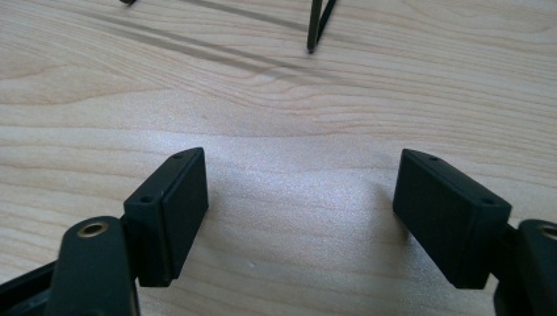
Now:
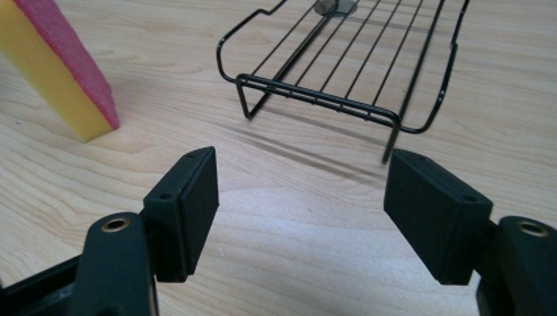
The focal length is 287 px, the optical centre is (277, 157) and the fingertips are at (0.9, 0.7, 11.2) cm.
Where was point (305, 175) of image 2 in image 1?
[202, 73]
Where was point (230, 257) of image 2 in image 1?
[81, 189]
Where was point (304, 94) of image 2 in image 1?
out of view
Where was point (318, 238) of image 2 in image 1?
[214, 153]
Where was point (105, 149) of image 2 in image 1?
out of view
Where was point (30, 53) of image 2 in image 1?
out of view
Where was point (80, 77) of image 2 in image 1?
out of view
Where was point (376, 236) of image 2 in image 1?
[295, 144]
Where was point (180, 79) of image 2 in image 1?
out of view
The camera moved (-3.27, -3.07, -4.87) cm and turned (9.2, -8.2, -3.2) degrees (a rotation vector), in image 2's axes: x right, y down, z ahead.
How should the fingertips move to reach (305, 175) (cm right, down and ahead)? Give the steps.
In image 1: (202, 73)
Lens distortion: small
Corrected for the turn = (202, 73) rotated by (-9.2, 8.2, 3.2) degrees = (250, 120)
Shift in x = 250 − 305 = -55 px
Pixels from centre = 250 − 277 = -27 px
Depth = (focal length × move right − pixels from centre × move ahead) ÷ shift = (287 × (-3.27) − (-27) × (-4.87)) ÷ (-55) = (-938.49 − 131.49) ÷ (-55) = -1069.98 ÷ (-55) = 19.5 cm
Right of the camera = (x − centre x) × depth ÷ focal length = (305 − 277) × 19.5 ÷ 287 = 1.9 cm
Down from the camera = (y − centre y) × depth ÷ focal length = (175 − 157) × 19.5 ÷ 287 = 1.2 cm
From the fingertips = (right, down, depth) − fingertips = (1.9, 1.2, 19.5) − (0.9, 0.7, 11.2) = (1.0, 0.5, 8.3) cm
Between the fingers? no
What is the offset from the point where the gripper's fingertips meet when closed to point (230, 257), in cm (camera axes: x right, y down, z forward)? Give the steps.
In image 1: (81, 189)
Lens distortion: small
Corrected for the turn = (81, 189) rotated by (-9.2, 8.2, 3.2) degrees = (129, 223)
Shift in x = 129 − 230 = -101 px
Pixels from centre = 129 − 277 = -148 px
Depth = (focal length × move right − pixels from centre × move ahead) ÷ shift = (287 × (-3.27) − (-148) × (-4.87)) ÷ (-101) = (-938.49 − 720.76) ÷ (-101) = -1659.25 ÷ (-101) = 16.4 cm
Right of the camera = (x − centre x) × depth ÷ focal length = (230 − 277) × 16.4 ÷ 287 = -2.7 cm
Down from the camera = (y − centre y) × depth ÷ focal length = (257 − 157) × 16.4 ÷ 287 = 5.7 cm
From the fingertips = (right, down, depth) − fingertips = (-2.7, 5.7, 16.4) − (0.9, 0.7, 11.2) = (-3.6, 5.0, 5.2) cm
Between the fingers? no
